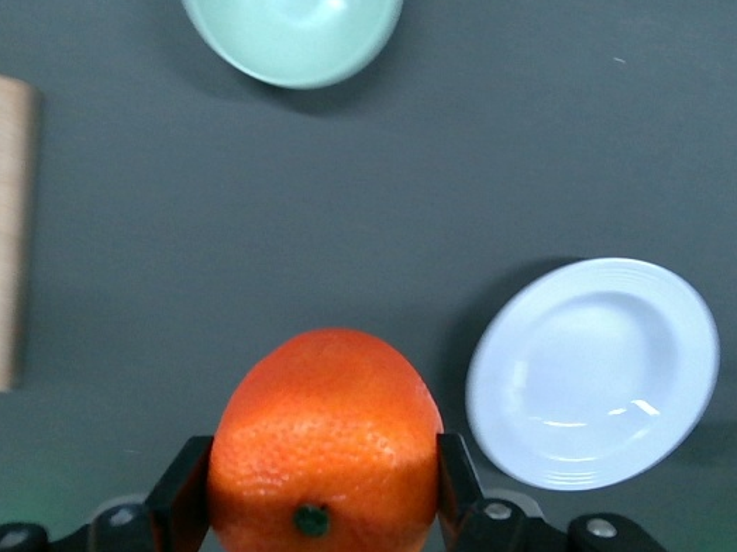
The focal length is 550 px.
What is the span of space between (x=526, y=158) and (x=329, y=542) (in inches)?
14.67

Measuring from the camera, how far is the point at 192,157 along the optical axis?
406 mm

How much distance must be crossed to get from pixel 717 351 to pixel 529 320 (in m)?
0.208

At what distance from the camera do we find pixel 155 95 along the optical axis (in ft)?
1.283

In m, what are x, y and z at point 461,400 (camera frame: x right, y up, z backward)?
(0.083, -0.112, -0.492)

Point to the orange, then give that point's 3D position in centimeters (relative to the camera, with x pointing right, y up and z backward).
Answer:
(324,461), at (-1.0, -4.3, -12.6)

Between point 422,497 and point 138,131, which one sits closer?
point 422,497

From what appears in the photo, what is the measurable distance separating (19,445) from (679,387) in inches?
22.53

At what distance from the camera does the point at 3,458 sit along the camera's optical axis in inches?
17.87

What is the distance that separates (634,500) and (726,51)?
16.58 inches

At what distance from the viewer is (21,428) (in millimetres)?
448

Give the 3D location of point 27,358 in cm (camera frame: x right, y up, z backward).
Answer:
(-27.5, -6.6, -43.2)

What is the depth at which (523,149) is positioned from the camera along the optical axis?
0.436 m

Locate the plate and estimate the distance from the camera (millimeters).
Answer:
(595, 373), 490 millimeters

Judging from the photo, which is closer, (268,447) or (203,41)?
(268,447)

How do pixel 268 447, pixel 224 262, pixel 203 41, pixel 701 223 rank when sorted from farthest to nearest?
pixel 701 223 > pixel 224 262 > pixel 203 41 > pixel 268 447

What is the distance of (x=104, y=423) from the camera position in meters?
0.456

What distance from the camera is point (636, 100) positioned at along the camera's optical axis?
436 mm

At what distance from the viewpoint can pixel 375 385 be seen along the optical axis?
14.1 centimetres
